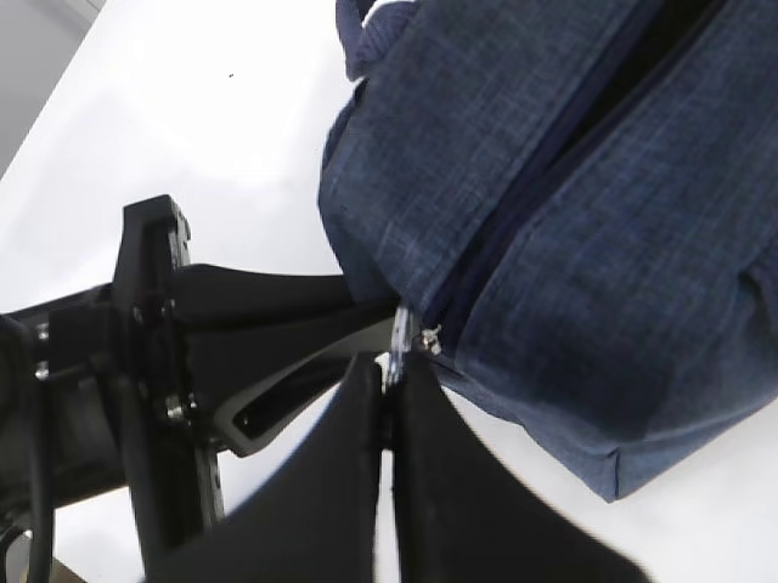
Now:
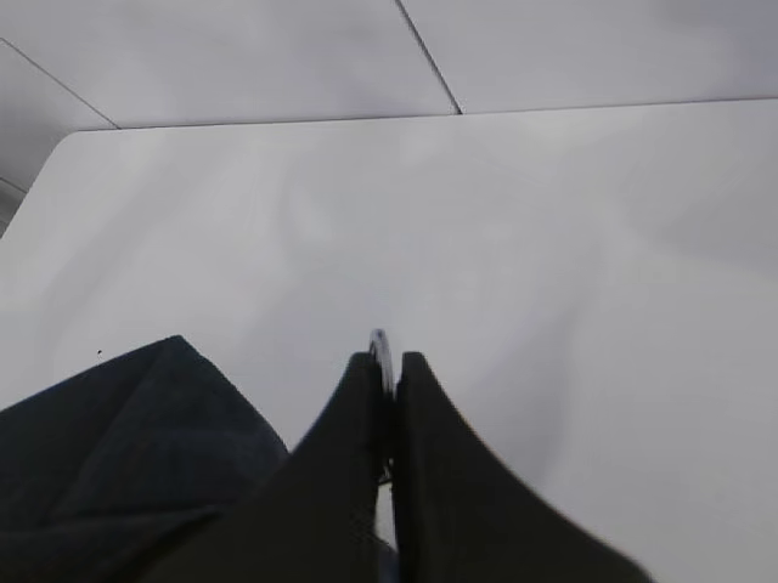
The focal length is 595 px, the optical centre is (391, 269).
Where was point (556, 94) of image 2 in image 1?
out of view
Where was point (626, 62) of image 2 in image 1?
out of view
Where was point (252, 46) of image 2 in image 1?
out of view
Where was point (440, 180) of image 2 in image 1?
out of view
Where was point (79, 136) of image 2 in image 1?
out of view
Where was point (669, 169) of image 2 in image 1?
out of view
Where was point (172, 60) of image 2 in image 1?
out of view
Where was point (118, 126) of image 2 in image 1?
out of view
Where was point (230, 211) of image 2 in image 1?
out of view
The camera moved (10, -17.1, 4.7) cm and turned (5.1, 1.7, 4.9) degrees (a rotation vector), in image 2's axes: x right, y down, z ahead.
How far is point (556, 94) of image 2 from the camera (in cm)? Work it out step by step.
Same point in image 1: out of view, so can't triangulate
Depth by eye: about 37.2 cm
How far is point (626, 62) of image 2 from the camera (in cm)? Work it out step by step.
Same point in image 1: out of view, so can't triangulate
Depth by eye: about 33.3 cm
